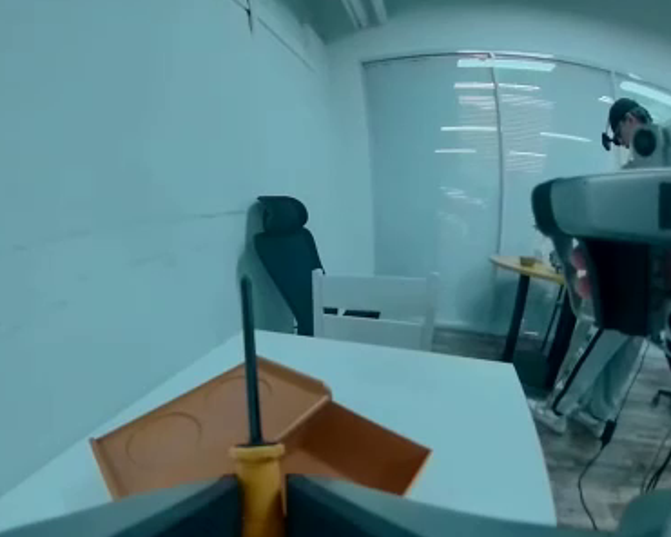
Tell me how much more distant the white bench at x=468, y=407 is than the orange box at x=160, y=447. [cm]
17.5 centimetres

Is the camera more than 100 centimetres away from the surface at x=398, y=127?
yes

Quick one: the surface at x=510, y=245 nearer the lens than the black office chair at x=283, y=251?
no

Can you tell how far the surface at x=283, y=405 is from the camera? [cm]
26.8 centimetres

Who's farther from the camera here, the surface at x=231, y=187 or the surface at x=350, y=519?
the surface at x=231, y=187

